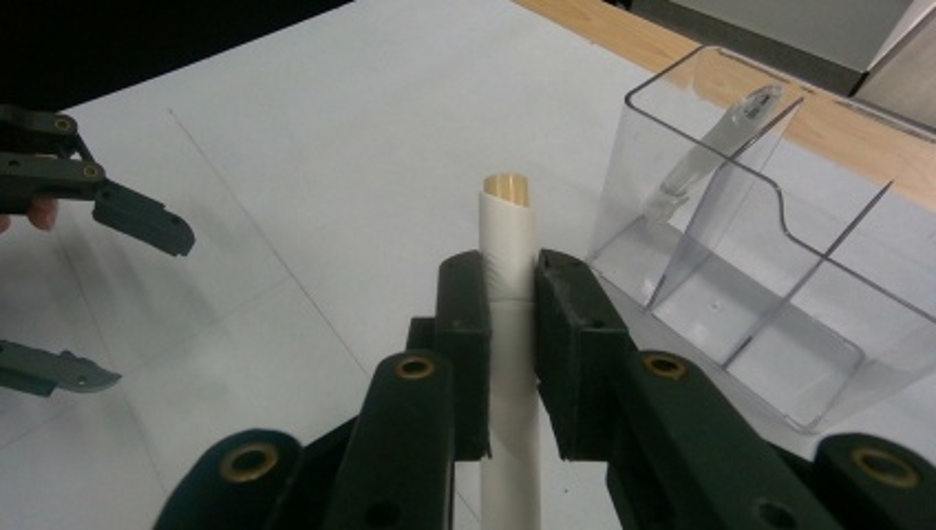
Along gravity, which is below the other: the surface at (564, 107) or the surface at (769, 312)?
The surface at (564, 107) is lower.
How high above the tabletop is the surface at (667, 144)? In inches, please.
It's 3.7 inches up.
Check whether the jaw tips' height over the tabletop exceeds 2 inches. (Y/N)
Y
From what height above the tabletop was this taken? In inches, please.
The camera is at 8.2 inches.
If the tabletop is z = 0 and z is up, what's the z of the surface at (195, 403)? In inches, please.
It's 0.0 inches up.
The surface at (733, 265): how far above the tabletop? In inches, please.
It's 2.5 inches up.
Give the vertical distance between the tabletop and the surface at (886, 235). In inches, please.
Its height is 2.3 inches.
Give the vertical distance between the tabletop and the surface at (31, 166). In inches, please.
It's 3.4 inches up.
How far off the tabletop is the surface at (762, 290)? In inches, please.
It's 2.3 inches up.
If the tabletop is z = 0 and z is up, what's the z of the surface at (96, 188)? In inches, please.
Its height is 2.8 inches.
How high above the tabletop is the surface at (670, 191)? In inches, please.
Its height is 3.0 inches.
